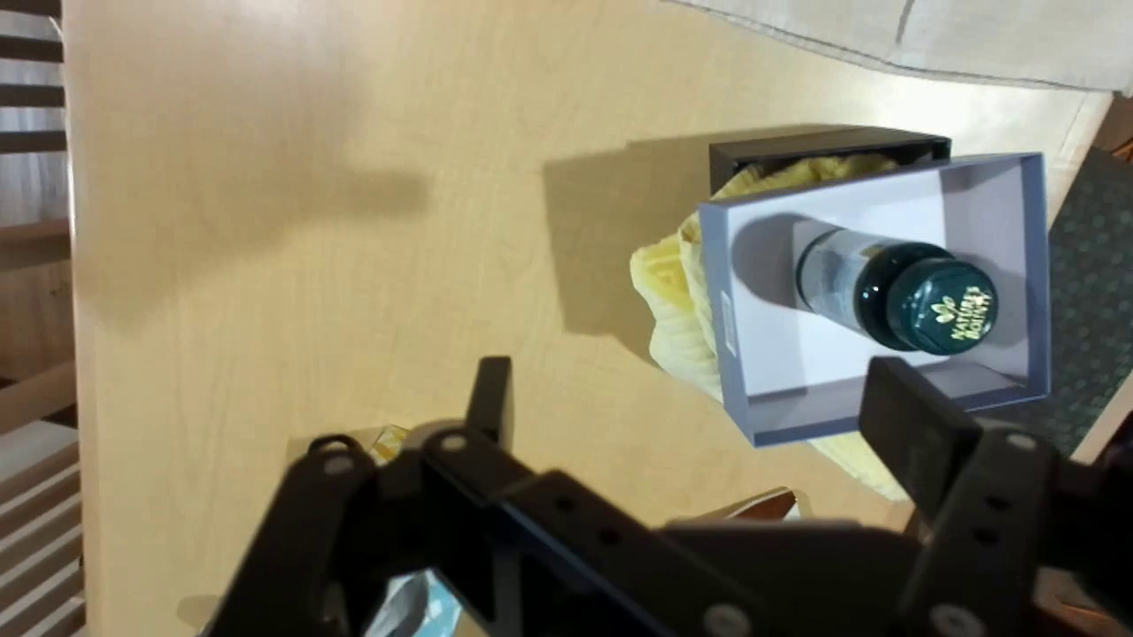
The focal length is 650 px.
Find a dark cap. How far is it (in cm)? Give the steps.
Location: (942, 302)
Edges: (941, 258), (941, 355)
Span in pixels = 355 - 258 = 97 px
Real span: about 4.0 cm
Depth = focal length * real span / span in pixels = 650 * 4.0 / 97 = 26.8 cm
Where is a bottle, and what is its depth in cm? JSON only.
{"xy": [890, 286], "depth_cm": 27.9}
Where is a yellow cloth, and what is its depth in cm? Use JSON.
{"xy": [678, 308], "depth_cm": 41.2}
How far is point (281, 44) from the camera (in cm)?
47.7
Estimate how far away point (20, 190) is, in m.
1.375
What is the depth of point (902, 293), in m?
0.270
